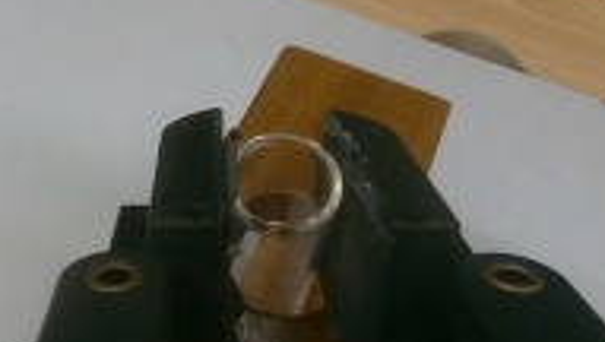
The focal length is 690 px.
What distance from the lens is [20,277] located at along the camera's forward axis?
0.629ft

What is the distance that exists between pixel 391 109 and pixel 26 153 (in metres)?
0.136

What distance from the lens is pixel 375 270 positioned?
0.250 ft

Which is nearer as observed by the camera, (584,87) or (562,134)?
(562,134)

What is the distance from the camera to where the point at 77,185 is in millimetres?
213

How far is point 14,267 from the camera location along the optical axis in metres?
0.193

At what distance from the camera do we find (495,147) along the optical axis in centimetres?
24.7

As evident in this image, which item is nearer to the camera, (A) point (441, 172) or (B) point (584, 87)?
(A) point (441, 172)

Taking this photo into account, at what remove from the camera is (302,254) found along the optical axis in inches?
3.22

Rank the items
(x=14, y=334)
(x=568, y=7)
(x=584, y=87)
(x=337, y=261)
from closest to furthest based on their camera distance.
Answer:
(x=337, y=261), (x=14, y=334), (x=584, y=87), (x=568, y=7)

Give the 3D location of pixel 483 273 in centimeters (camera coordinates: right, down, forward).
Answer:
(1.7, 1.0, 7.2)

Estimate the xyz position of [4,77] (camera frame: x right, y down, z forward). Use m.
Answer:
(-0.107, -0.034, 0.235)

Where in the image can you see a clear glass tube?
[280,210]

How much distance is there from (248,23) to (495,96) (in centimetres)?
9.6

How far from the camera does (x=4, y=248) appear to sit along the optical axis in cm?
19.6

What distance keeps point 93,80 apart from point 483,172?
13.8 cm

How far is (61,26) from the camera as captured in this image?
0.831 feet

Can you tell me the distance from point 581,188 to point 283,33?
0.118m
